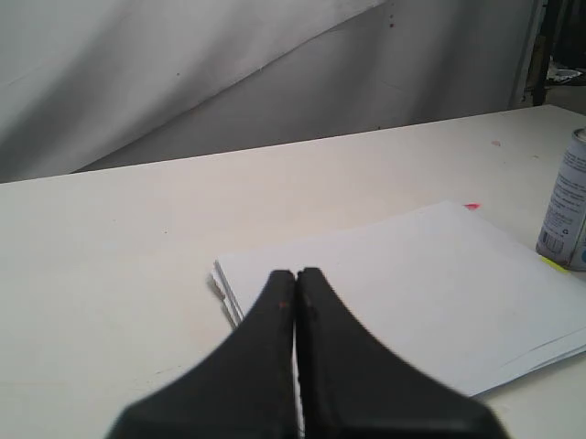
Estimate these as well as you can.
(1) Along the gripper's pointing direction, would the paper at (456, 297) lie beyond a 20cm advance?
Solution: yes
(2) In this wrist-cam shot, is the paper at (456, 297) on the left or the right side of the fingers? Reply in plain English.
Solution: The side of the gripper that the paper at (456, 297) is on is the right.
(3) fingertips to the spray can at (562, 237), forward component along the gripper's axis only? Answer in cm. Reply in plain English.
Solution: Projected onto the approach axis, the distance from the fingertips to the spray can at (562, 237) comes to 31.3cm.
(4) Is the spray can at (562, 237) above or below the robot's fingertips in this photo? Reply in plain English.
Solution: In the photo, the spray can at (562, 237) is above the robot's fingertips.
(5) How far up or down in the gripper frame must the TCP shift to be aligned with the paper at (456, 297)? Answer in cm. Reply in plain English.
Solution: The up/down offset of the paper at (456, 297) from the tool axis, in the gripper's own frame, is 15.8cm down.
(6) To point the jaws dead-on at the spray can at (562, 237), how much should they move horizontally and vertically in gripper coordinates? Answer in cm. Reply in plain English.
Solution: Aligning the claw with the spray can at (562, 237) in the gripper's own frame takes 27.0cm right and 12.4cm down.
